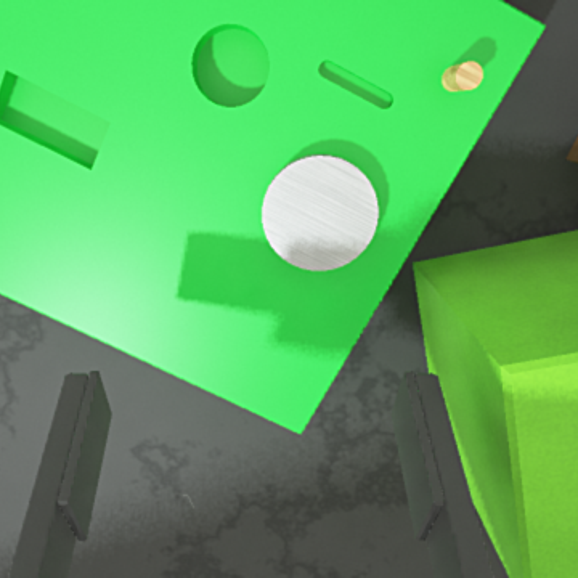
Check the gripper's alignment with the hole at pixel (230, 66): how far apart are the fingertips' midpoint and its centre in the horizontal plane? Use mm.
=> 68 mm
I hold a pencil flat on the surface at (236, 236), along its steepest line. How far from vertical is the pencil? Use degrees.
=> 90°
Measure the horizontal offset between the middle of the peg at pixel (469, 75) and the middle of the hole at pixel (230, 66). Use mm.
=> 53 mm
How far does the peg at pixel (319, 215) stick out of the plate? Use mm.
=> 7 mm
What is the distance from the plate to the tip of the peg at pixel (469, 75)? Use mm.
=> 11 mm
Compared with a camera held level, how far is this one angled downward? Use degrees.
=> 73°
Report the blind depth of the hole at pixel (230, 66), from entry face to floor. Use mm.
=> 10 mm
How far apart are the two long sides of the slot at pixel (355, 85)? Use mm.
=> 4 mm
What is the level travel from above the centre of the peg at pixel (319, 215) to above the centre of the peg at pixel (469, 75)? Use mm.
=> 44 mm
